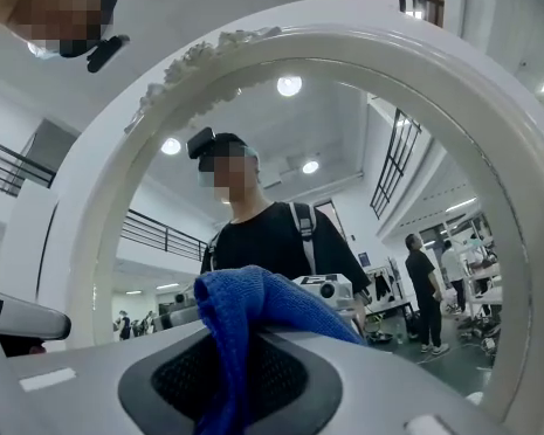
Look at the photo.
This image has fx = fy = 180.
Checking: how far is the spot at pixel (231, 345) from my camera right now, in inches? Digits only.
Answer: 2.8
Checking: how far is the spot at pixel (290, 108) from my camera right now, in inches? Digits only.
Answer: 167.8
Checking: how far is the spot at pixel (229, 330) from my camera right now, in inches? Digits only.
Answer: 2.9
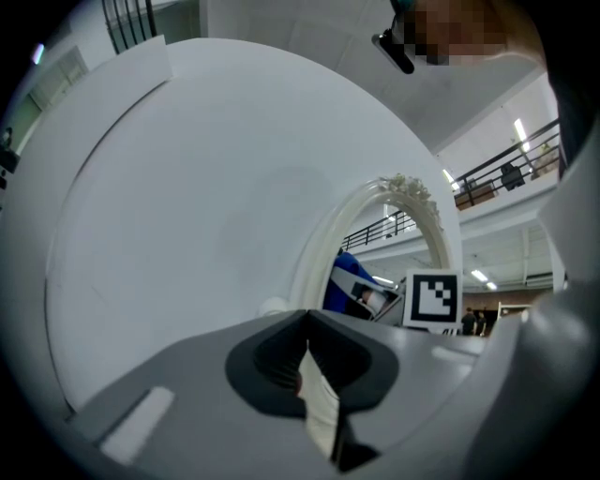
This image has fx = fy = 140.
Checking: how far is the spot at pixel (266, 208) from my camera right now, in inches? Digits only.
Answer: 10.8
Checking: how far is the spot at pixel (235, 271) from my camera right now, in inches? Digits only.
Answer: 9.2
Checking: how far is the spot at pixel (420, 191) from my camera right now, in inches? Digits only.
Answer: 13.8
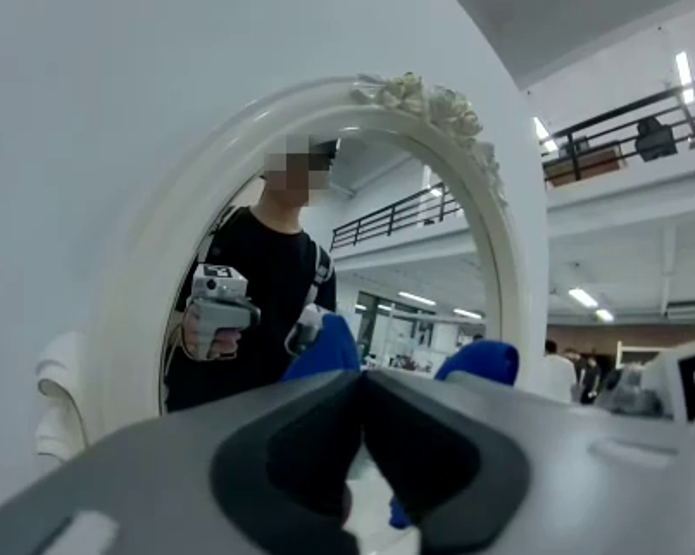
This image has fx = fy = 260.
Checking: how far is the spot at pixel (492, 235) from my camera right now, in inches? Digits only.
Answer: 15.6
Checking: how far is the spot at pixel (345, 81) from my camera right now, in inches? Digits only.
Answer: 9.6
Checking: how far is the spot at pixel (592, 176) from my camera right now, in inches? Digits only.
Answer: 77.1
